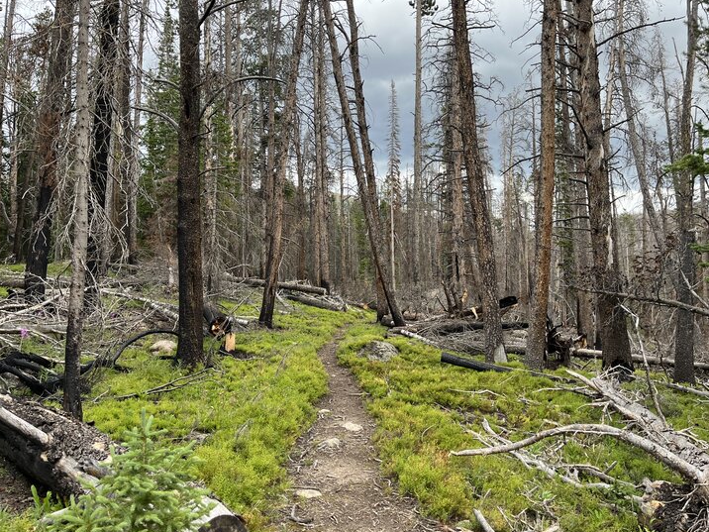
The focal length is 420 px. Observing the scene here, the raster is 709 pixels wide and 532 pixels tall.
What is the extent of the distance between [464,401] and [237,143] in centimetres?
1743

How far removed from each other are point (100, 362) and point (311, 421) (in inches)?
158

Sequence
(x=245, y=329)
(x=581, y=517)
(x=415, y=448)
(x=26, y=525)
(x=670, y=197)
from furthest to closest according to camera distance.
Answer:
1. (x=670, y=197)
2. (x=245, y=329)
3. (x=415, y=448)
4. (x=581, y=517)
5. (x=26, y=525)

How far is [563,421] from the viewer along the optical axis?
6289 millimetres

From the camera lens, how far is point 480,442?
5550 millimetres

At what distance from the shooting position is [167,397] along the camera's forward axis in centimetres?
671

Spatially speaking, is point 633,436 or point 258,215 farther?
point 258,215

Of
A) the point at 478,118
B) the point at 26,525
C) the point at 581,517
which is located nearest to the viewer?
the point at 26,525

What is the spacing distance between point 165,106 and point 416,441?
1747cm

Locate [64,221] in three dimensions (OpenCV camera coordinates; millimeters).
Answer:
(-3948, -610, 5882)

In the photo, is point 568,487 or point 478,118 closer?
point 568,487

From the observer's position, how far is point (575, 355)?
452 inches

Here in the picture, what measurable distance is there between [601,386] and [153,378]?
7126 millimetres

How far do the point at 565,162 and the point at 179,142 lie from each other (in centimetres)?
1623

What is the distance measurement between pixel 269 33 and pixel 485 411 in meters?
13.1

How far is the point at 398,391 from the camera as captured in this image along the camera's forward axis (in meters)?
7.56

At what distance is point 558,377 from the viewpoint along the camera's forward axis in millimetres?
7453

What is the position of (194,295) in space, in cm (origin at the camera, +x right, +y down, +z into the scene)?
(-309, 57, 831)

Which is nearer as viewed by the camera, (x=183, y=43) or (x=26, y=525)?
(x=26, y=525)

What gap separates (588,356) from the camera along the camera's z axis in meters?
11.3

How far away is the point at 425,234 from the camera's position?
37.0 meters

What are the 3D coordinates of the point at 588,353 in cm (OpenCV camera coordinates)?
(623, 231, 1116)

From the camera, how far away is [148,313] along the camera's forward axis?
1008 cm
